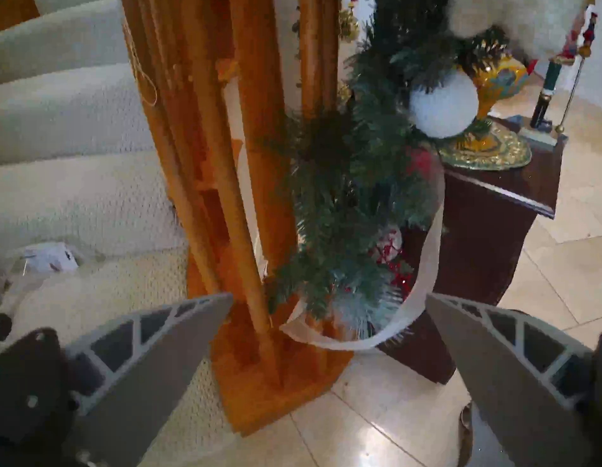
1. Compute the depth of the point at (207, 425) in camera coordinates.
The camera is 687 millimeters from the point at (207, 425).
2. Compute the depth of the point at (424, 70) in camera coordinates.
The camera is 206 millimeters from the point at (424, 70).
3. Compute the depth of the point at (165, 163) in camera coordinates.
The camera is 384 millimeters from the point at (165, 163).
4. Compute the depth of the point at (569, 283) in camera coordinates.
The camera is 1093 millimeters from the point at (569, 283).
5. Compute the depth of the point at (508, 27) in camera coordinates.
The camera is 109 millimeters from the point at (508, 27).
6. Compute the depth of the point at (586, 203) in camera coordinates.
The camera is 1454 millimeters from the point at (586, 203).
